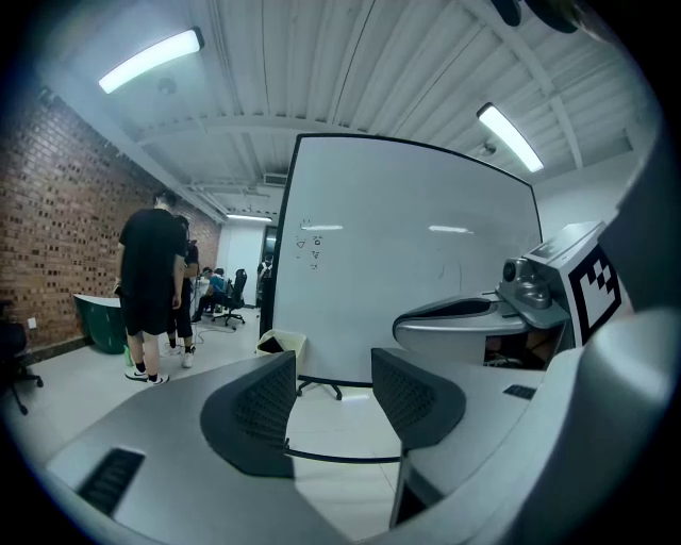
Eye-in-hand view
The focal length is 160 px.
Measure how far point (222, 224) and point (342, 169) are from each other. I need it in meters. 4.754 m
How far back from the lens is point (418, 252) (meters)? 0.478 m
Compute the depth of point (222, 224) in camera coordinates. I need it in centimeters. 384.2 cm
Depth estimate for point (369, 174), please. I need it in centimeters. 50.3 cm
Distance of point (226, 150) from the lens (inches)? 72.1 in
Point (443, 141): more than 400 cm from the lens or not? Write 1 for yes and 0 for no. 0
